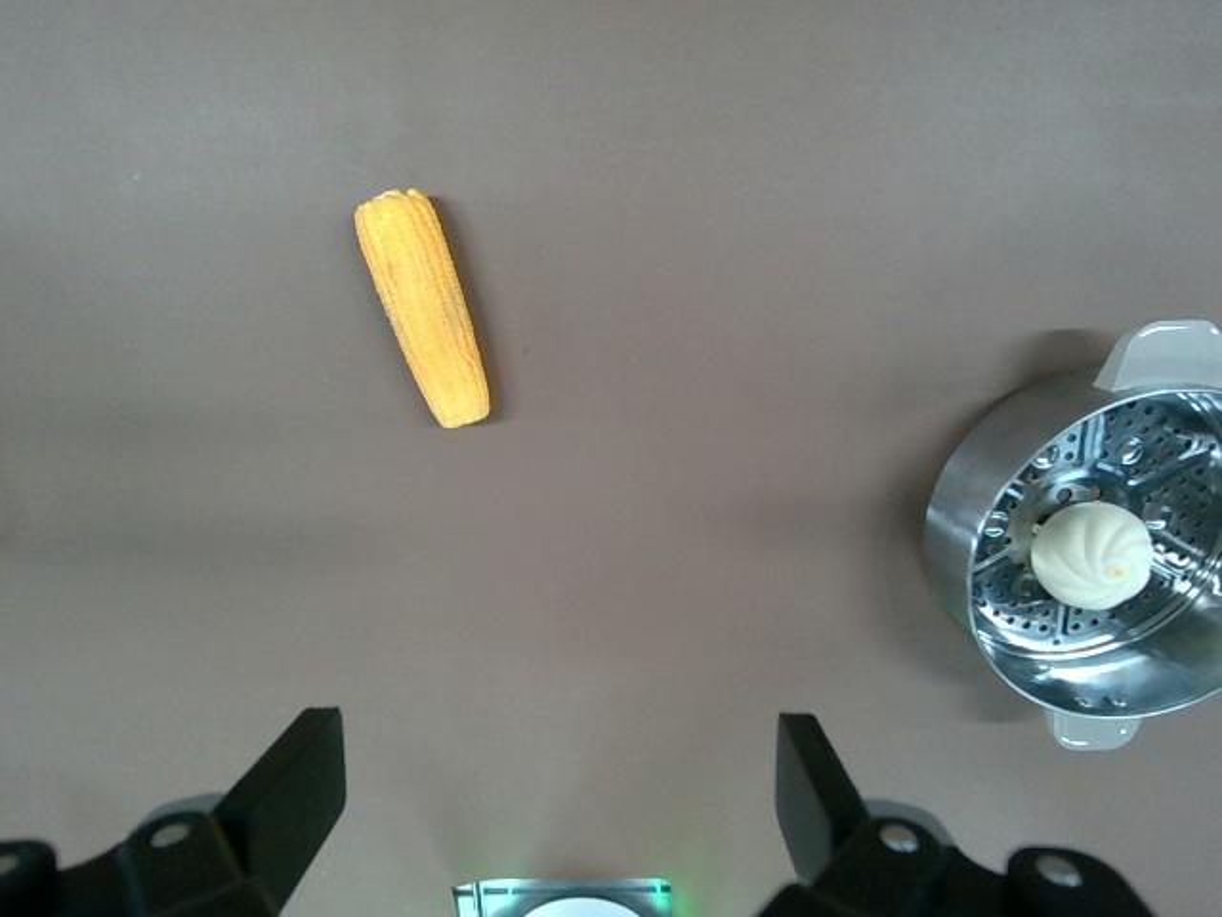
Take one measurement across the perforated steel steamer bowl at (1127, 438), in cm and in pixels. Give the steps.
Actual size ≈ 27.8 cm
Opposite edges: (1074, 373), (1074, 747)
Size in pixels = 747 - 373 = 374 px
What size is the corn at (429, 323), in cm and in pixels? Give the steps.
Actual size ≈ 15.1 cm
Opposite edges: (386, 194), (463, 424)
Size in pixels = √((463 - 386)² + (424 - 194)²) = 243 px
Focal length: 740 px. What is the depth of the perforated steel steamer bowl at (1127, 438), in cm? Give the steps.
Distance from the camera = focal length × actual size / size in pixels = 740 × 27.8 / 374 = 55.0 cm
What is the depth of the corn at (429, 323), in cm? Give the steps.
Distance from the camera = focal length × actual size / size in pixels = 740 × 15.1 / 243 = 46.0 cm
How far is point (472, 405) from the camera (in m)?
0.494
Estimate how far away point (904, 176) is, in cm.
48.1
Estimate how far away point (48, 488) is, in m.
0.550
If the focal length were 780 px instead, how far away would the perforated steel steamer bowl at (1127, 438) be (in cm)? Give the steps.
Distance from the camera = focal length × actual size / size in pixels = 780 × 27.8 / 374 = 58.0 cm
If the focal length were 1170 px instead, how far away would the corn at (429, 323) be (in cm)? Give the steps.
Distance from the camera = focal length × actual size / size in pixels = 1170 × 15.1 / 243 = 72.7 cm
